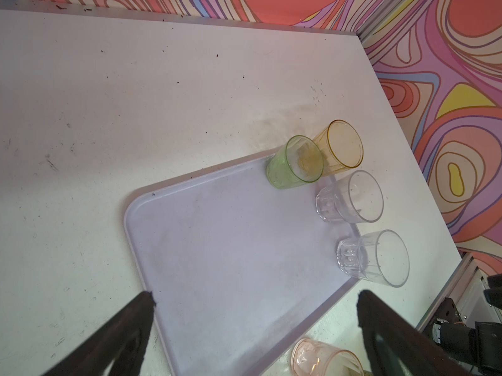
side shift to align with the tray at pixel column 233, row 243: left: 3.0 cm
axial distance tip to the tray at pixel column 233, row 243: 19.0 cm
